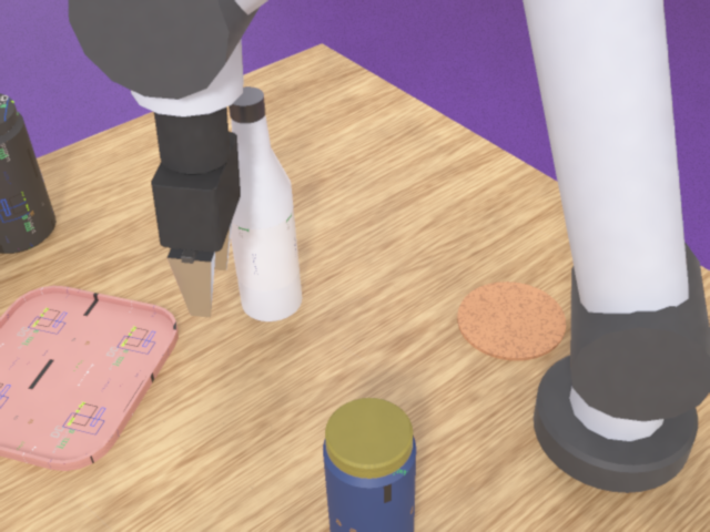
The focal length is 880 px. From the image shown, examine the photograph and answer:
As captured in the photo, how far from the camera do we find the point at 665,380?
0.613 m

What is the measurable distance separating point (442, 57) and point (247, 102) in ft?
7.164

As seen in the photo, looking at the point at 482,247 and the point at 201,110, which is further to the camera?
the point at 482,247

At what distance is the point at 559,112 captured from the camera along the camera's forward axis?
0.520 m

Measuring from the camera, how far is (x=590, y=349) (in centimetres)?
60.7

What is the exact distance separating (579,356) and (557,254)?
30.8 cm

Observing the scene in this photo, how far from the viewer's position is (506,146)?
2409 millimetres

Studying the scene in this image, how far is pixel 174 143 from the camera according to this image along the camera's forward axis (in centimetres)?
59.6

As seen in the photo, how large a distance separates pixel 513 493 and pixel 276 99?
0.650 m

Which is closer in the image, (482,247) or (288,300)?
(288,300)

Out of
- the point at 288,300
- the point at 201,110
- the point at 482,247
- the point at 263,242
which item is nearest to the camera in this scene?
the point at 201,110

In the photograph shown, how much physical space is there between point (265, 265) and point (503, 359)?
233 millimetres

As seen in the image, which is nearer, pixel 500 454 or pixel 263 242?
pixel 500 454

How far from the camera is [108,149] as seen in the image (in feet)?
3.537

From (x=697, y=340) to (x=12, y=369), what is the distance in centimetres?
58.8

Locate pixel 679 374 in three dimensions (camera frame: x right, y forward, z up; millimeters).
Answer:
(224, 606, -75)

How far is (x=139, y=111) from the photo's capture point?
8.543ft

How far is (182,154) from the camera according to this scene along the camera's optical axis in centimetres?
60.1

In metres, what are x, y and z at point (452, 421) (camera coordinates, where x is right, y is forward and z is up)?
(0.083, 0.750, -0.133)

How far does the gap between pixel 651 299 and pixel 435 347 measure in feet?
0.863

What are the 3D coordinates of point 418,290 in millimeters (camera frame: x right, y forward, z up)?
(63, 873, -25)

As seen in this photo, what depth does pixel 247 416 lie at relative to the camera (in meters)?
0.762

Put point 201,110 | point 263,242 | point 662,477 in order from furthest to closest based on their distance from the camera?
point 263,242, point 662,477, point 201,110
